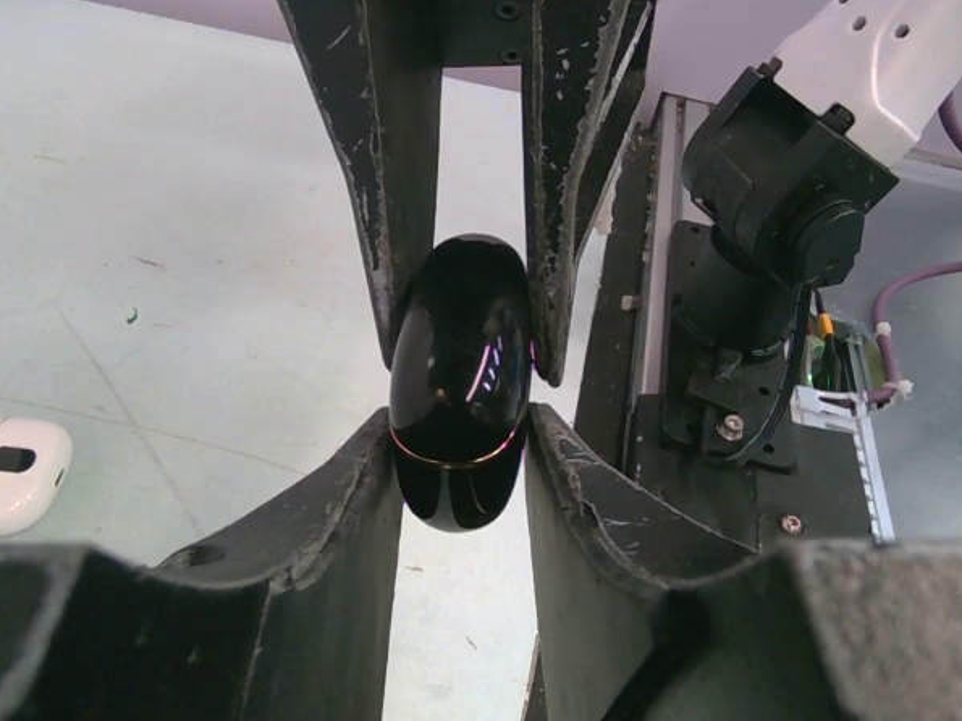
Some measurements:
how far do the fingers have to go forward to get to the white charging case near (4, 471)
Give it in millimeters. Roughly is fine. Digits only.
Answer: 58
How far is the white charging case displaced sideways from the gripper fingers in millimeters? Roughly is fine. Digits only. Use signs: + is right.
Answer: -191
